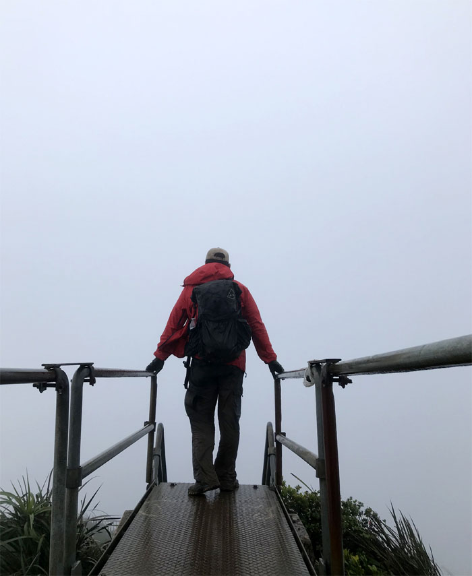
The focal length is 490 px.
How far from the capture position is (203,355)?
3.44 meters

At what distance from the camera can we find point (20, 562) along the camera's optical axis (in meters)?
3.29

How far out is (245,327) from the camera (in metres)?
3.57

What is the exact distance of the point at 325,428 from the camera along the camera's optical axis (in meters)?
1.94

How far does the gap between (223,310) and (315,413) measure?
1.41m

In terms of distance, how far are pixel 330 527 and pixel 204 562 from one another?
75 cm

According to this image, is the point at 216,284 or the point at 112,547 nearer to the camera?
the point at 112,547

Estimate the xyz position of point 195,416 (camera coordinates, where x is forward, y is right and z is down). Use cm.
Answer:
(367, -30, 96)

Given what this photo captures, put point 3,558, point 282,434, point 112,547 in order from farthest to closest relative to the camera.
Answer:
point 282,434 → point 3,558 → point 112,547

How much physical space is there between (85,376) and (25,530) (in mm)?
2268

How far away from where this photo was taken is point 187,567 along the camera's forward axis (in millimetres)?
2244

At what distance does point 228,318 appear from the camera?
3.44 meters

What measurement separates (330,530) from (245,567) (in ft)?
1.90

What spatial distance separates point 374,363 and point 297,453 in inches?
50.9

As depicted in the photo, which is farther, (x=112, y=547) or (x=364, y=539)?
(x=364, y=539)

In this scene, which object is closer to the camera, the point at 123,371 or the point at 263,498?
the point at 123,371

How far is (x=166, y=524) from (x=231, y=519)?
15.4 inches

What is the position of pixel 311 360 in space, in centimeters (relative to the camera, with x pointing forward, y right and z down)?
(204, 31, 30)

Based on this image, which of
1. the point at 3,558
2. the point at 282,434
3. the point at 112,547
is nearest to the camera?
the point at 112,547

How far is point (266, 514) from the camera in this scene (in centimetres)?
308

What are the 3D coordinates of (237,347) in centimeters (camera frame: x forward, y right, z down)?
(346, 1, 42)

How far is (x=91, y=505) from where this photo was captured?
457cm

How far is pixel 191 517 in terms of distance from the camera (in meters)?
2.98
